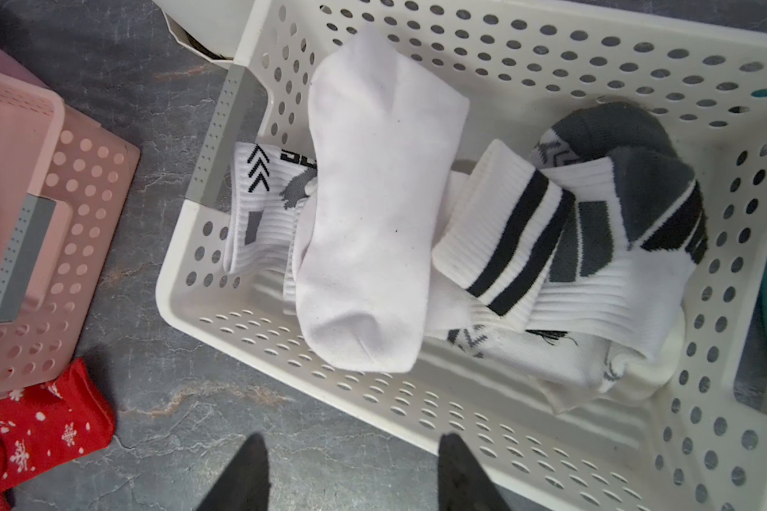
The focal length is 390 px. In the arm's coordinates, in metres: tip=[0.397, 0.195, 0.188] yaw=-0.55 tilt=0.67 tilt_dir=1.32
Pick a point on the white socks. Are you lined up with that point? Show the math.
White socks: at (368, 203)
Where the gripper would land if lowered straight down: (409, 367)
Error right in the image: about -0.015 m
Error up in the image: about 0.087 m
Image right, in the arm's axes = (cos(yaw), sin(yaw)) = (cos(-0.55), sin(-0.55)) = (0.853, -0.523)
Image up, in the arm's axes = (-sin(yaw), cos(yaw)) = (0.523, 0.853)
Move = error right * image right + error up * image up = -0.015 * (0.853, -0.523) + 0.087 * (0.523, 0.853) = (0.033, 0.082) m
Goal = tip + move = (0.397, 0.195) + (0.033, 0.082) = (0.430, 0.277) m
Distance to move = sqrt(0.033^2 + 0.082^2) = 0.088 m
Lined up (within 0.02 m)? 0.088 >= 0.02, so no
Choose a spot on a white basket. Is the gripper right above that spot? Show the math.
White basket: at (570, 442)
Where the gripper would land if lowered straight down: (409, 367)
Error right in the image: about 0.093 m
Error up in the image: about -0.037 m
Image right, in the arm's axes = (cos(yaw), sin(yaw)) = (cos(-0.55), sin(-0.55)) = (0.853, -0.523)
Image up, in the arm's axes = (-sin(yaw), cos(yaw)) = (0.523, 0.853)
Move = error right * image right + error up * image up = 0.093 * (0.853, -0.523) + (-0.037) * (0.523, 0.853) = (0.060, -0.080) m
Goal = tip + move = (0.397, 0.195) + (0.060, -0.080) = (0.457, 0.115) m
Distance to move = sqrt(0.060^2 + (-0.080)^2) = 0.100 m
Lined up (within 0.02 m)? 0.100 >= 0.02, so no
